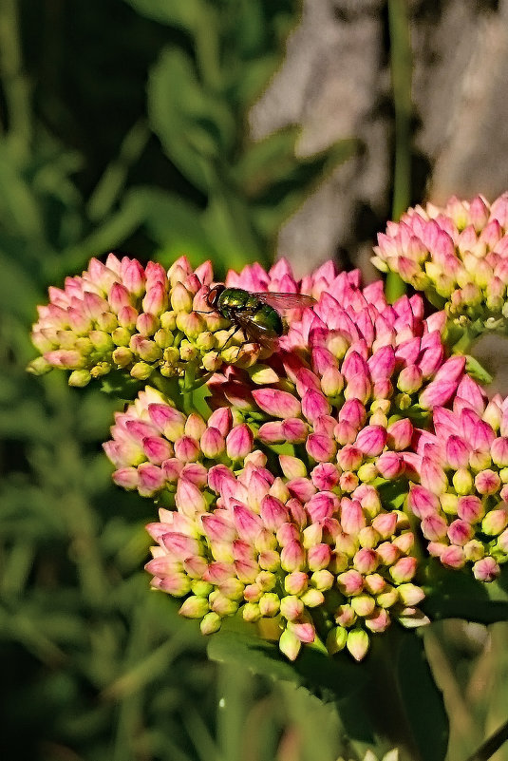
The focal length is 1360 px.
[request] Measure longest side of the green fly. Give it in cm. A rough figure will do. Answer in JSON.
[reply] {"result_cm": 1}
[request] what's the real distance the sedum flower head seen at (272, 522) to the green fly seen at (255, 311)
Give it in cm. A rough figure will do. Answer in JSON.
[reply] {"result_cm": 2}
